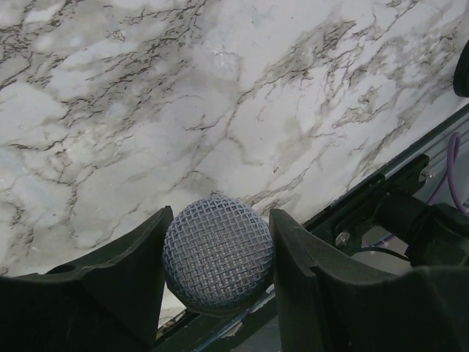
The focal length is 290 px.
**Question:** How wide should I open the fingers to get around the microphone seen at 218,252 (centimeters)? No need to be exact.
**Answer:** The physical width of the microphone seen at 218,252 comes out to 4 centimeters.

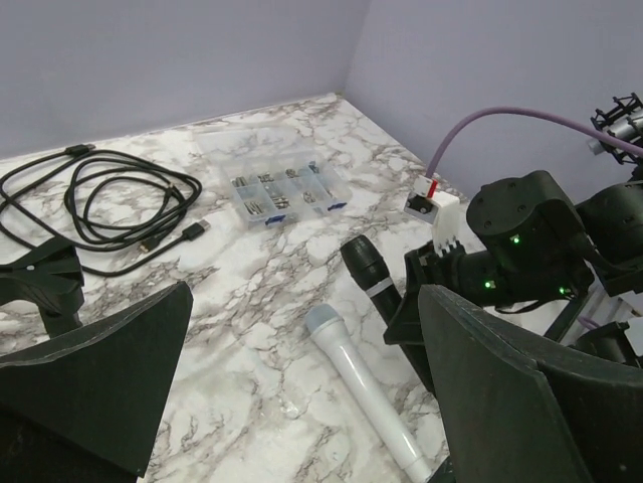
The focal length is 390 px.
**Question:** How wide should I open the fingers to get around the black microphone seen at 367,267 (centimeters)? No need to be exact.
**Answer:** The physical width of the black microphone seen at 367,267 comes out to 4 centimeters.

